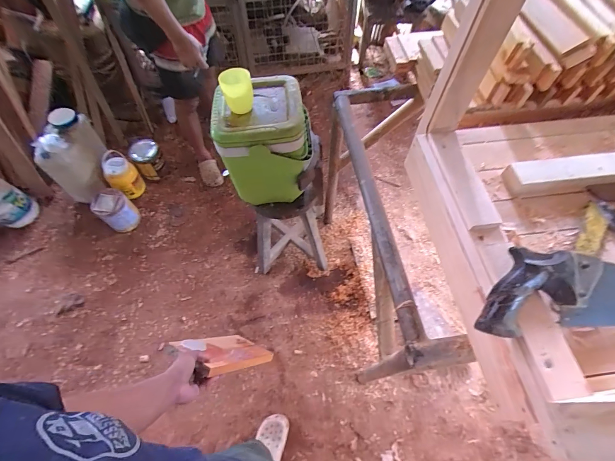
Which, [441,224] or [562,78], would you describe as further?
[562,78]

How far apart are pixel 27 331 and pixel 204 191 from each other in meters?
1.09

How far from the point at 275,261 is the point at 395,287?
3.166 ft

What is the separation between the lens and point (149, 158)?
169.8 centimetres

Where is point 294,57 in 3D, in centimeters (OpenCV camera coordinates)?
(-9.7, -124.8, 215.6)

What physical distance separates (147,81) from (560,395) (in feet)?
7.59

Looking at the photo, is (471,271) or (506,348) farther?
(471,271)

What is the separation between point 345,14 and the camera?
238.4cm

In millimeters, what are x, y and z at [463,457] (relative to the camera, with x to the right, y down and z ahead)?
(605, 882, 1159)

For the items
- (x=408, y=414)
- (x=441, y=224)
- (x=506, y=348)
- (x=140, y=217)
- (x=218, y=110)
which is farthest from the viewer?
(x=140, y=217)

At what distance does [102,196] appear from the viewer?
1.55m

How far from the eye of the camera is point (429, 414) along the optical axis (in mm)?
1223

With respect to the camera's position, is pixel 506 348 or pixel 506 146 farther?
pixel 506 146

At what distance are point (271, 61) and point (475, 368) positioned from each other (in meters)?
2.20

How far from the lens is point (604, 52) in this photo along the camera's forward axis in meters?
0.66

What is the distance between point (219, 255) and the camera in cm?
162.2

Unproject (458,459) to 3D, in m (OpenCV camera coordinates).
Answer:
(0.587, 0.888, 1.155)

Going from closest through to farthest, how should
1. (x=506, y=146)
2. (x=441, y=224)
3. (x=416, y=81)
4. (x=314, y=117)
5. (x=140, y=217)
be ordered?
(x=441, y=224), (x=506, y=146), (x=416, y=81), (x=140, y=217), (x=314, y=117)

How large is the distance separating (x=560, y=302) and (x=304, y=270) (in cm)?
118.2

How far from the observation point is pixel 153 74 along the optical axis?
71.23 inches

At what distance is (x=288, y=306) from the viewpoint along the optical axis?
1448mm

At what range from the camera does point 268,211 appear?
112.1cm

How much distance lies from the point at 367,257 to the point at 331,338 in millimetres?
442
